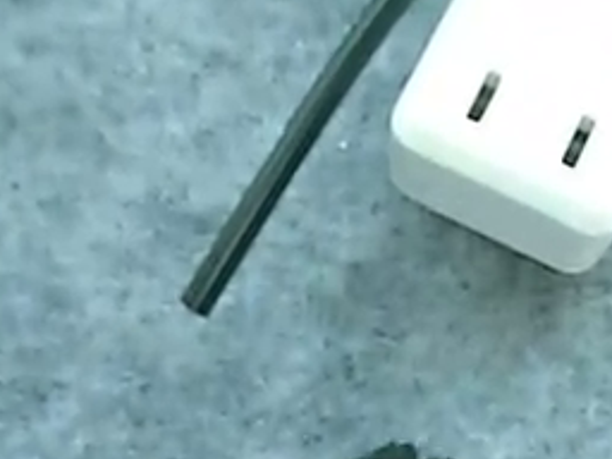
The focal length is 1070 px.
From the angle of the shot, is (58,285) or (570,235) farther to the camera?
(58,285)

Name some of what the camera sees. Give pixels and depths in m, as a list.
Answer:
- white four-slot outlet block [570, 70]: 0.127 m

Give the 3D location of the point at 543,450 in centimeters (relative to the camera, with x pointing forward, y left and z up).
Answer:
(13.7, -3.1, -2.9)

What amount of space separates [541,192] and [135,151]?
0.202ft

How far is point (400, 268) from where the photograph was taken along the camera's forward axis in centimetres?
14.7

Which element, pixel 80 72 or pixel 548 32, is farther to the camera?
pixel 80 72

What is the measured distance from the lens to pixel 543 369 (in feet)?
0.458

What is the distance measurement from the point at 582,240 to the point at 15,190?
80 millimetres

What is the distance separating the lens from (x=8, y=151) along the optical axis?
16.1cm

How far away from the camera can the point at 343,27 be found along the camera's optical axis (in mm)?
157

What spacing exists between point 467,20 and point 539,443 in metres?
0.055

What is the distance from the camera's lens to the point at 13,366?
0.503 ft

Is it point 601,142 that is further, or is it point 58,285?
point 58,285

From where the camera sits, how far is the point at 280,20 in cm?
16.0

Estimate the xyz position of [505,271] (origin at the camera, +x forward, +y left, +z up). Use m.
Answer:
(0.144, -0.027, -0.006)

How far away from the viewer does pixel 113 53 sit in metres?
0.163

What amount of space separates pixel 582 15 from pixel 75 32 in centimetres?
7.4

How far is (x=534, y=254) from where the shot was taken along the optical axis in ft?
0.432
